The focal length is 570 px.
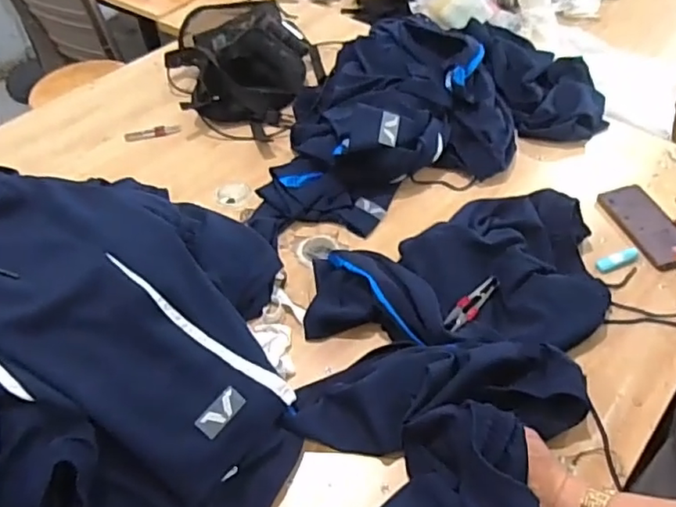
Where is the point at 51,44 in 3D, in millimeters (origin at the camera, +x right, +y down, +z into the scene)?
(-927, -677, 1858)

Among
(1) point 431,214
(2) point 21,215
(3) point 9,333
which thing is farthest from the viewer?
(1) point 431,214

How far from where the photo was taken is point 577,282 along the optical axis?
2.499ft

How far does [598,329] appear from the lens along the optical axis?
76.5 centimetres

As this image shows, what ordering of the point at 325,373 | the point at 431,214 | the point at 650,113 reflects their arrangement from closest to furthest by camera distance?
1. the point at 325,373
2. the point at 431,214
3. the point at 650,113

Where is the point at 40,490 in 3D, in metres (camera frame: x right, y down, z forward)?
(-0.248, 0.198, 0.479)

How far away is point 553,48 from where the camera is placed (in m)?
1.157

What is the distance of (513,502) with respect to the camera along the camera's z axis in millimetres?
528

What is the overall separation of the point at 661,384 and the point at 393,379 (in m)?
0.346

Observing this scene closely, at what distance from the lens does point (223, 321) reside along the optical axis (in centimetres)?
64.5

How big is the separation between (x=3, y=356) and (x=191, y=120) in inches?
27.04

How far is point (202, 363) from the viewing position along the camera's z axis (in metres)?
0.600

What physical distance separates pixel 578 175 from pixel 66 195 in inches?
31.33

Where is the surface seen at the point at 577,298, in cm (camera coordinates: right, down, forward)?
(31.4, 5.9, 74.7)

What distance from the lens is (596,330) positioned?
76.3cm

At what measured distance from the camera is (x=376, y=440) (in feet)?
2.171

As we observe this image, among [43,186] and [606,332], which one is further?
[606,332]

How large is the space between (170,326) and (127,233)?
10.7 centimetres

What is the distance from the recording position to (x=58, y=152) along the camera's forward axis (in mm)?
1029

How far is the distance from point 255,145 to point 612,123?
26.12 inches

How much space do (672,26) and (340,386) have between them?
4.319 ft

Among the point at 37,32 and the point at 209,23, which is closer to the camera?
the point at 209,23
